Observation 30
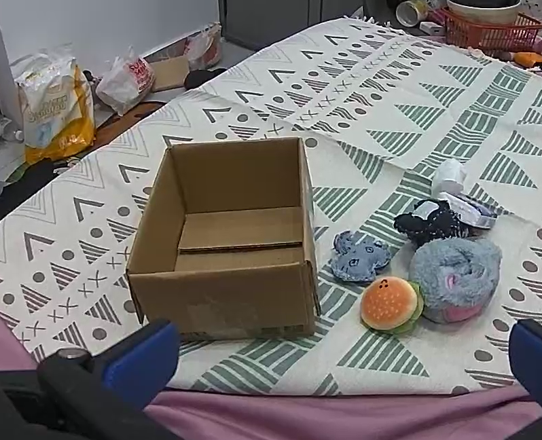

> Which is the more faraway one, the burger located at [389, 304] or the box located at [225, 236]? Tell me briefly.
Looks like the box.
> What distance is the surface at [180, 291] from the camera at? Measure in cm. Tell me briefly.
40.0 centimetres from the camera.
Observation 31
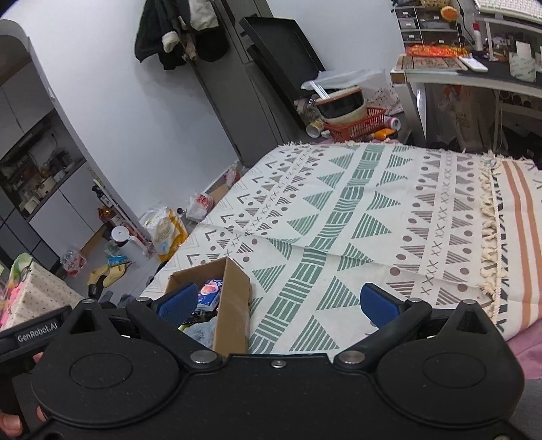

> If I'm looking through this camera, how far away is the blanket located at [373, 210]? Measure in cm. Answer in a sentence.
The blanket located at [373, 210] sits about 49.7 centimetres away.
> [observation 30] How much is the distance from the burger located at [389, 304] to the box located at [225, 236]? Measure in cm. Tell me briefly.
Around 20.7 centimetres.
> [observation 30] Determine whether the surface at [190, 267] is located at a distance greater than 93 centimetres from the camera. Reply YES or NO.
NO
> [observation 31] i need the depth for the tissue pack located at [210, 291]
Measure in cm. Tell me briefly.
Close to 43.7 centimetres.
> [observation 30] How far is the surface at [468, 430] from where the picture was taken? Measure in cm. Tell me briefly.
36.9 centimetres from the camera.
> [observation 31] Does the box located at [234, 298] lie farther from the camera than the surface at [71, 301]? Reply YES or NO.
NO
